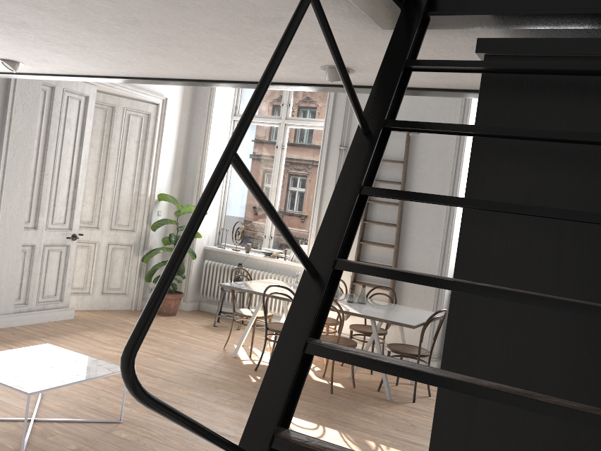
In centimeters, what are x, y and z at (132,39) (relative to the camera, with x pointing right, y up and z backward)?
(-84, 94, -316)

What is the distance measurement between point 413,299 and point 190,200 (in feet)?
11.7

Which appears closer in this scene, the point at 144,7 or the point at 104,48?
the point at 144,7

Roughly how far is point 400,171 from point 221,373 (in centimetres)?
322

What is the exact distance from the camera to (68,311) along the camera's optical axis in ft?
24.8

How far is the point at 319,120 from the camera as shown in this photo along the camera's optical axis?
8.67 metres

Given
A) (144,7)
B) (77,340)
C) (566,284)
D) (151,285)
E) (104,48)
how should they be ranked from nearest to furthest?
(566,284), (144,7), (104,48), (77,340), (151,285)

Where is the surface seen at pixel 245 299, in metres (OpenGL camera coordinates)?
(-0.76, -1.02, -8.67)

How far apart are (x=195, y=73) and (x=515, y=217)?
2.48 m

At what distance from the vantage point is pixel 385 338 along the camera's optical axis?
7609mm

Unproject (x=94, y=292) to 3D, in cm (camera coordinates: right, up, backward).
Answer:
(-267, -87, -821)

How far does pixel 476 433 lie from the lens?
2009 mm

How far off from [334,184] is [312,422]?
142 inches

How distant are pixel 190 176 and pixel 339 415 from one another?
477 centimetres

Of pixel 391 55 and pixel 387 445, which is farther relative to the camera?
pixel 387 445

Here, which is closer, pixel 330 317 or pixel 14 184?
pixel 14 184

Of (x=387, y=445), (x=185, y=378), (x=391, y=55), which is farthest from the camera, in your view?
(x=185, y=378)

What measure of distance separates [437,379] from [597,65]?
99 centimetres

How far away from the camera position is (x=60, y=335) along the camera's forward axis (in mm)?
6777

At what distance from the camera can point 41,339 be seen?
6540 mm

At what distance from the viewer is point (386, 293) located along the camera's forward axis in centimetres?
762

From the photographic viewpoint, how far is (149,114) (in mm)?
8406

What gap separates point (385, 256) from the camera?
7.64 meters
